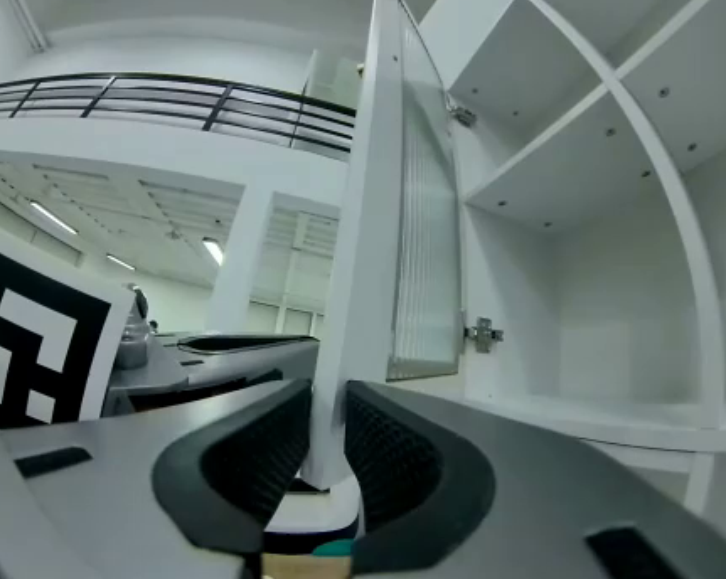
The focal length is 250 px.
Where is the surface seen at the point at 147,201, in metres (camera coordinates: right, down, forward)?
(-2.382, -0.943, 2.133)

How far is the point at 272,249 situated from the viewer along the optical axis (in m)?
2.939

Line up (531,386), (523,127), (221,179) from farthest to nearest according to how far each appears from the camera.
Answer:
1. (221,179)
2. (523,127)
3. (531,386)

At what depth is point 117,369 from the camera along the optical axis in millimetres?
64

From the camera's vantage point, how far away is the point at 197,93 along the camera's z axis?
171.7 centimetres

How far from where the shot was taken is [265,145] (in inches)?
66.92

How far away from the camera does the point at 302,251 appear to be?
2.885 meters

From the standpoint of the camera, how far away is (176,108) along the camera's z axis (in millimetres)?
1667

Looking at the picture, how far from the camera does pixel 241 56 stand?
6.935 feet

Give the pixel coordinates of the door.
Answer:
(379, 175)

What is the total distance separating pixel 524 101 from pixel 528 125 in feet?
0.233

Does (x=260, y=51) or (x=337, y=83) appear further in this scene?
(x=337, y=83)

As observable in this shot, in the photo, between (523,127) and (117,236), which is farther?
(117,236)

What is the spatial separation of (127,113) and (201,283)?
10.029ft

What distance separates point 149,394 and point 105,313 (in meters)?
0.031

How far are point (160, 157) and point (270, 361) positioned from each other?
2245 mm

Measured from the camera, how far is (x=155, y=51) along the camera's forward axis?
1.732 metres

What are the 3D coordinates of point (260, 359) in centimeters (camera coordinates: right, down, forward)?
(-4.9, 3.5, 11.7)
